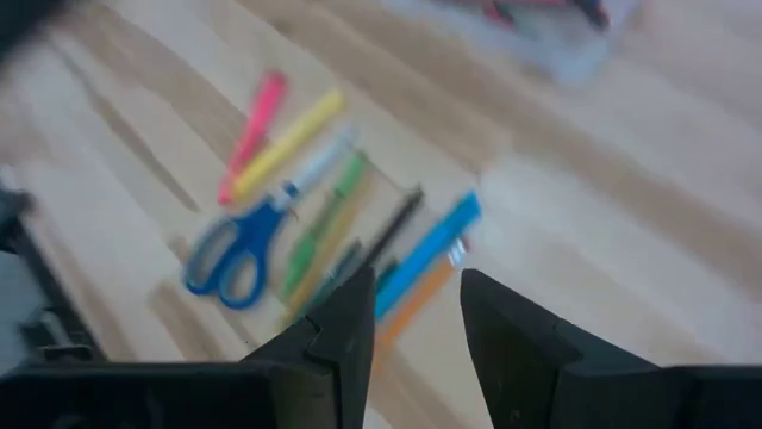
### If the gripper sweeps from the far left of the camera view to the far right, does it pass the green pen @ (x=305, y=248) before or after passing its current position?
before

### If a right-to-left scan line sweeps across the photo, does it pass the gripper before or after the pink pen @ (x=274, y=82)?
before

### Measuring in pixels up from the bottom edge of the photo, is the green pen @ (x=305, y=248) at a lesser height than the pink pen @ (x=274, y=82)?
yes

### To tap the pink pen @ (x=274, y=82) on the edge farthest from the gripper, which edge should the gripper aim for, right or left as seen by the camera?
left

